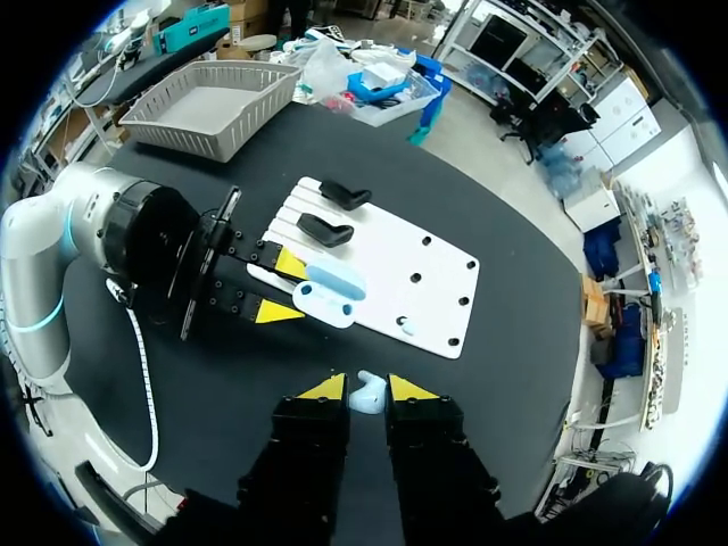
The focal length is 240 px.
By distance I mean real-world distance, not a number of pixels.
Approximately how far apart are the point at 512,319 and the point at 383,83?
706 mm

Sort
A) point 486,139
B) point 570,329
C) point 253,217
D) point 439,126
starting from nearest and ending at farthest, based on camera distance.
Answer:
point 253,217 < point 570,329 < point 439,126 < point 486,139

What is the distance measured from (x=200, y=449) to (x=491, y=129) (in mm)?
2978

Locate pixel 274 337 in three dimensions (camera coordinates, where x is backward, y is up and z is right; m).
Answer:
(-0.261, -0.060, -0.110)

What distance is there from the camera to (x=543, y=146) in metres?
1.828

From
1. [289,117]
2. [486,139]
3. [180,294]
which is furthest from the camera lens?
[486,139]

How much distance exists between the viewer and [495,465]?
0.282 metres

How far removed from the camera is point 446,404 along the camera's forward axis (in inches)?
3.29

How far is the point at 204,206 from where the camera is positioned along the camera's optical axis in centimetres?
27.3

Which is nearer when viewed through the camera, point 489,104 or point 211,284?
point 211,284

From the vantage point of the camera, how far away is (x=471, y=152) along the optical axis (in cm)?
164.5

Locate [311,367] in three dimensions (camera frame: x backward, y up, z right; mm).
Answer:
(-263, -96, -68)

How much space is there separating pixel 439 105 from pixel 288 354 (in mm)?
1394

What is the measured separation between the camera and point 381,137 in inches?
15.25

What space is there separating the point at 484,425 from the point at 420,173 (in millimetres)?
434

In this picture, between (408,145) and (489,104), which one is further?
(489,104)

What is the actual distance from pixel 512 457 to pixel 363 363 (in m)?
0.347

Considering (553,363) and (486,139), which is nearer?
(553,363)

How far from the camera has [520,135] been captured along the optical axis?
190.7cm

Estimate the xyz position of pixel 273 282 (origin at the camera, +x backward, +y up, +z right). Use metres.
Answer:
(-0.272, 0.004, -0.114)

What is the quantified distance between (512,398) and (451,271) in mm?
245

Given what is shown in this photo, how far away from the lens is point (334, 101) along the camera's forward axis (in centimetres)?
50.0

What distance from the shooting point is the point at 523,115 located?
1739mm
